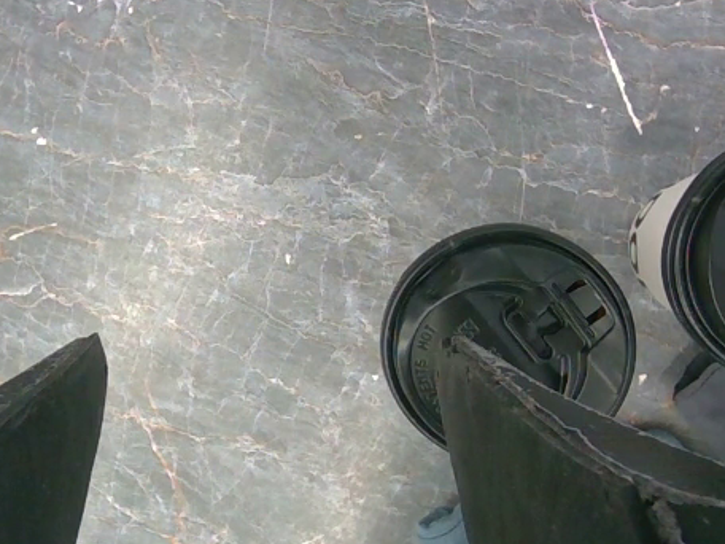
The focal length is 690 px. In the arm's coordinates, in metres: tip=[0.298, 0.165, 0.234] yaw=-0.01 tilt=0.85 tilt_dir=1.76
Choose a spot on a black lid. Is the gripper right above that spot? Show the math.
Black lid: pixel (506, 287)
Going straight down, the gripper lands at: (362, 280)
Gap right in the image: about 0.061 m
Gap up in the image: about 0.007 m
Image right, in the arm's axes = (cos(yaw), sin(yaw)) = (cos(-0.01), sin(-0.01)) = (1.000, -0.010)
Image up, in the arm's axes = (-sin(yaw), cos(yaw)) = (0.010, 1.000)
Move = gap right * image right + gap up * image up = 0.061 * (1.000, -0.010) + 0.007 * (0.010, 1.000) = (0.061, 0.006) m
New position = tip + move = (0.298, 0.165) + (0.061, 0.006) = (0.359, 0.171) m
Length of the move = sqrt(0.061^2 + 0.006^2) = 0.061 m
Lined up (within 0.02 m)? 0.061 >= 0.02, so no
